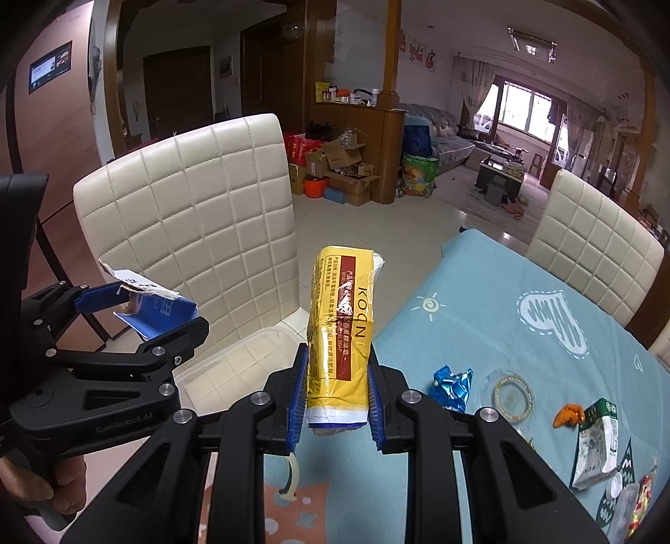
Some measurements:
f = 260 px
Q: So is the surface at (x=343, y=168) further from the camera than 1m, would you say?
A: Yes.
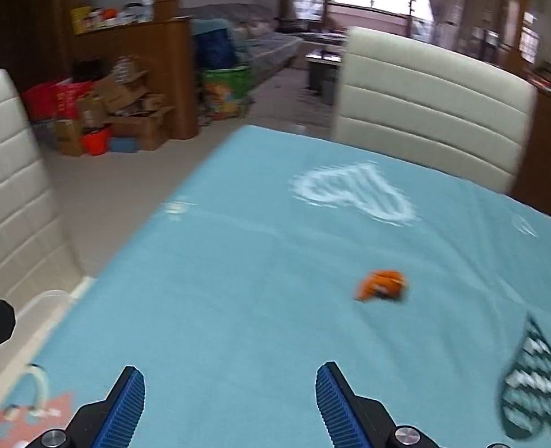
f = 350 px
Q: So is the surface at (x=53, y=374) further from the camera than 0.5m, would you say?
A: No.
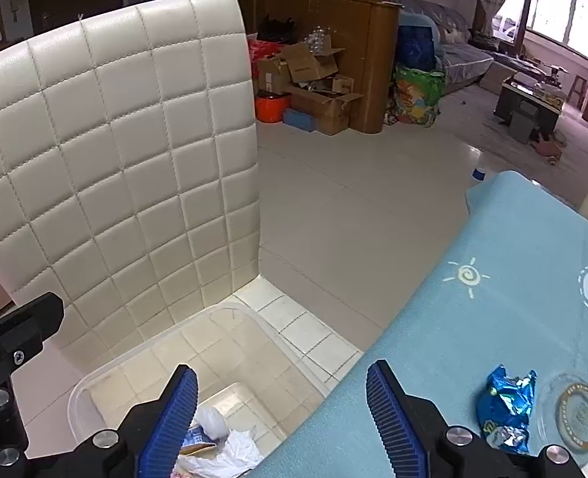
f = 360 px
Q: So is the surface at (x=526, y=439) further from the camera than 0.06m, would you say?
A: Yes.
